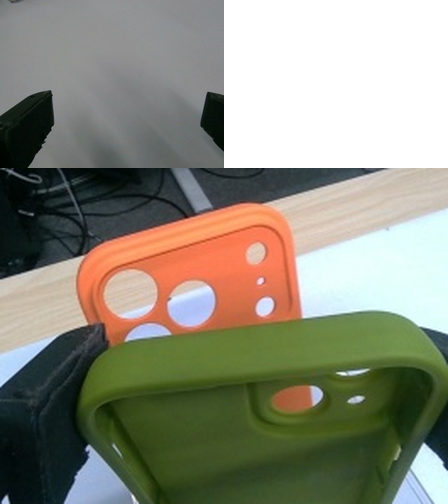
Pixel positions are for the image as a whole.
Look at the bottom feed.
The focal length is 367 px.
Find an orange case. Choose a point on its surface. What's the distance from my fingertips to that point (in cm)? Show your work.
Where the fingertips would meet: pixel (253, 342), depth ≈ 11.2 cm
Orange case: pixel (200, 272), depth ≈ 11.7 cm
Ahead = object depth - fingertip depth = 11.7 - 11.2 = 0.5 cm
Right of the fingertips ≈ -1.6 cm
Down from the fingertips ≈ -2.2 cm
Distance = √(ahead² + right² + down²) = √(0.5² + (-1.6)² + (-2.2)²) = 2.8 cm
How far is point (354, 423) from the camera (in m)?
0.089
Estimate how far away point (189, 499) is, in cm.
11.3
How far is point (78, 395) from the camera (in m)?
0.077
